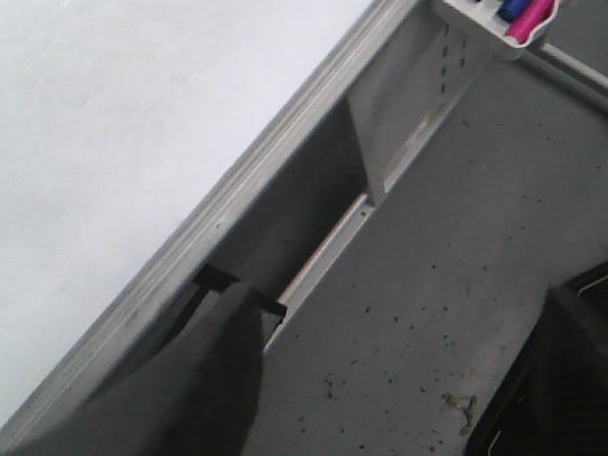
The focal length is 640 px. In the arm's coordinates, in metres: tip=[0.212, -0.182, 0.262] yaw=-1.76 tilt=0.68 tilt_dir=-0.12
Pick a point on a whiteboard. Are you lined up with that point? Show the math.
Whiteboard: at (139, 57)
Where the gripper would land if it went straight down: (408, 358)
Gap right in the picture ≈ -0.104 m
Gap up in the picture ≈ 0.102 m
Picture right, in the arm's axes = (cos(yaw), sin(yaw)) = (cos(-1.76), sin(-1.76)) = (-0.188, -0.982)
Picture up, in the arm's axes = (-sin(yaw), cos(yaw)) = (0.982, -0.188)
Move = gap right × picture right + gap up × picture up = -0.104 × (-0.188, -0.982) + 0.102 × (0.982, -0.188) = (0.120, 0.083) m
Goal = tip + move = (0.212, -0.182) + (0.120, 0.083) = (0.332, -0.099) m
Distance to move = √(0.120² + 0.083²) = 0.146 m
Lined up (within 0.02 m)? 0.146 ≥ 0.02, so no
